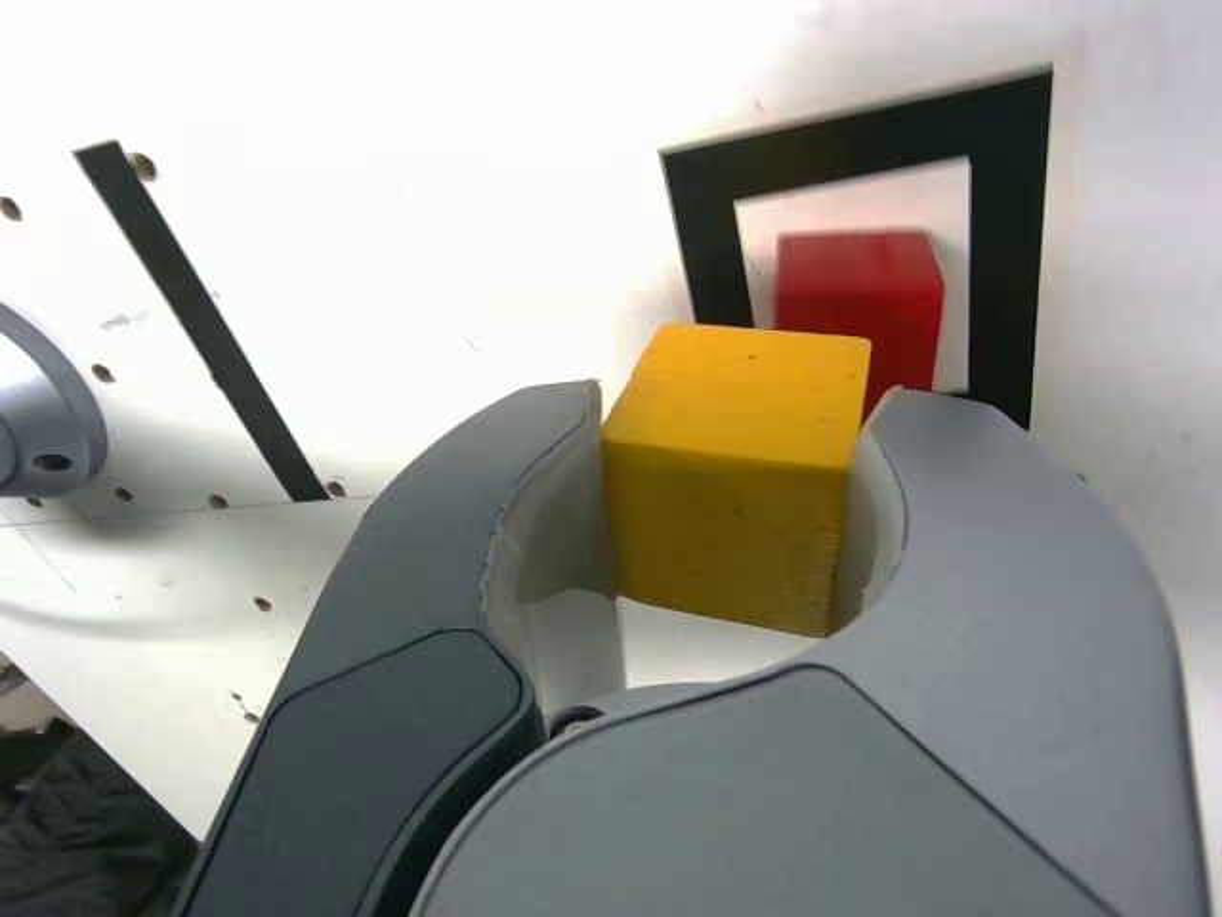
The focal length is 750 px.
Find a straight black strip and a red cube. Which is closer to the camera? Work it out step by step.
Straight black strip: pixel (201, 323), depth ≈ 27.6 cm
Red cube: pixel (865, 308), depth ≈ 18.0 cm
Comparison: 18.0 < 27.6
Closer: red cube
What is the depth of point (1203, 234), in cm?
19.1
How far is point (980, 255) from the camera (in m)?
0.206
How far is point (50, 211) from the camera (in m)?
0.260
